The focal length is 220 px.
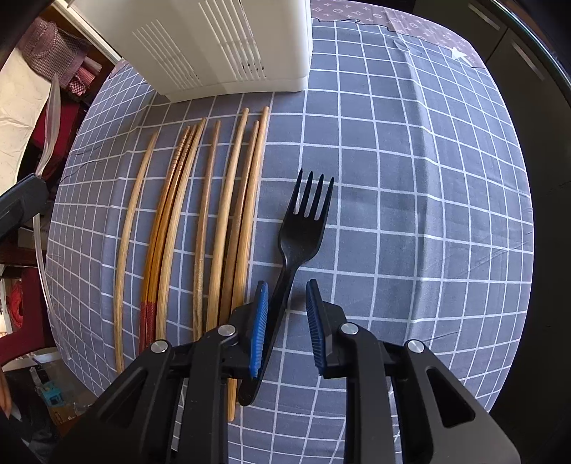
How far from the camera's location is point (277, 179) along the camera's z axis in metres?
0.14

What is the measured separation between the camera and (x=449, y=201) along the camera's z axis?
0.12 metres

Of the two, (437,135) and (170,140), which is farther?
(170,140)

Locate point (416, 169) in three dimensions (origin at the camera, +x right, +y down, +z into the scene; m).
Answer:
(0.092, -0.046, 0.128)

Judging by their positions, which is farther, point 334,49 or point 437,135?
point 334,49

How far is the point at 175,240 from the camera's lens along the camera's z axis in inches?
5.75

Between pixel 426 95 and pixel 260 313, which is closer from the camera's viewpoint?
pixel 260 313

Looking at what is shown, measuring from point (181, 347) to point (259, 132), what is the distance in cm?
14.0

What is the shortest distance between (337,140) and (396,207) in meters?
0.06

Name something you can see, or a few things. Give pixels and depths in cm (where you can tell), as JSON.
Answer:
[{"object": "black plastic fork", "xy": [303, 228], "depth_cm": 13.2}, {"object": "grey checked cloth", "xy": [410, 200], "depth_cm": 12.6}, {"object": "utensil holder", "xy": [221, 46]}]

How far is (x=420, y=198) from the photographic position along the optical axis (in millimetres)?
125

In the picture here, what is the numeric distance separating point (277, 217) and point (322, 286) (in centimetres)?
5.1

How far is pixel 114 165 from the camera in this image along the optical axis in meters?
0.17

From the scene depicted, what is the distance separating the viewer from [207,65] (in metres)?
0.12

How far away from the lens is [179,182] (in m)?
0.15

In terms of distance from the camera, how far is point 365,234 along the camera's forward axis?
5.08 inches

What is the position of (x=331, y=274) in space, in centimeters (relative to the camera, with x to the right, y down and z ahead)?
(2.9, 2.3, 12.9)

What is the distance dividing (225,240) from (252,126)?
0.09 m
